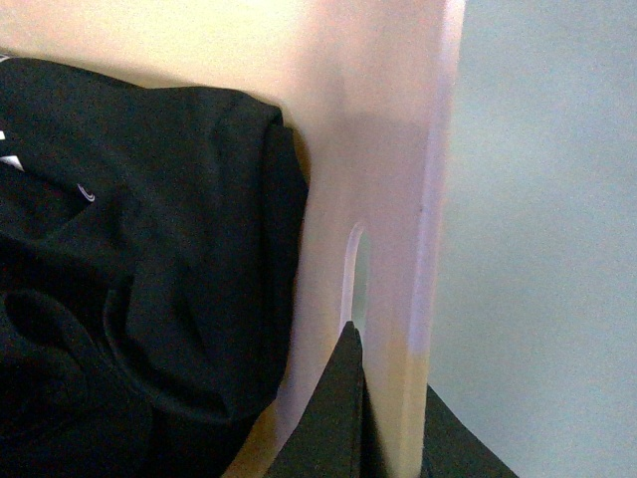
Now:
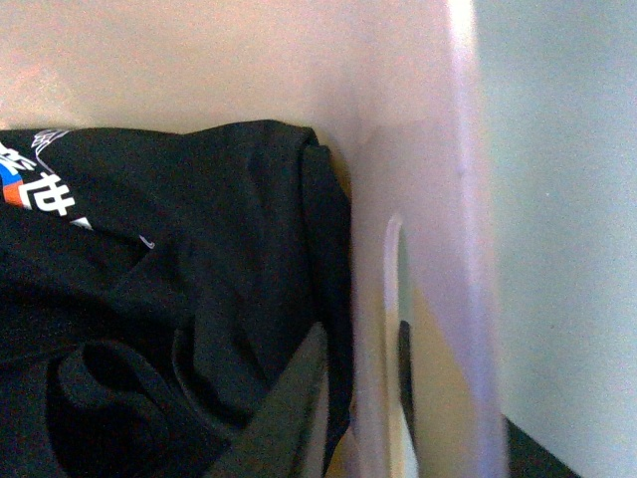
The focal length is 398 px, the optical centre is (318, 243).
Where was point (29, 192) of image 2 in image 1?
out of view
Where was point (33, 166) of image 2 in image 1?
out of view
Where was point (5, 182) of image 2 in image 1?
out of view
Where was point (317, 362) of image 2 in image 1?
on the gripper
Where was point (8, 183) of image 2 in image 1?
out of view
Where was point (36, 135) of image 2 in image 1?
out of view
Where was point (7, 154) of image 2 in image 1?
out of view
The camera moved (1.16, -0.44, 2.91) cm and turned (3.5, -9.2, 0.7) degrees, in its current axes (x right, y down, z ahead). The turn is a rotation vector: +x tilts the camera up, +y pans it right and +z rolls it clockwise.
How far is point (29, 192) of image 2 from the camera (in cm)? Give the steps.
In image 1: out of view, so can't triangulate
Estimated depth ≈ 21.6 cm
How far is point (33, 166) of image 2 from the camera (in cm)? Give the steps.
In image 1: out of view, so can't triangulate
Estimated depth ≈ 21.7 cm
